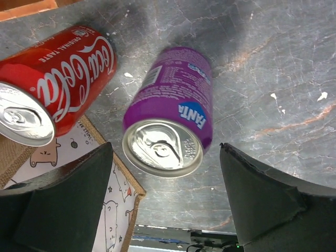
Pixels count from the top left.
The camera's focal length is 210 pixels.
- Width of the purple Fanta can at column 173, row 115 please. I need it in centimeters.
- Approx. 5.9 centimetres
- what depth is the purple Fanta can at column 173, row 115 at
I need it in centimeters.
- Approx. 12.1 centimetres
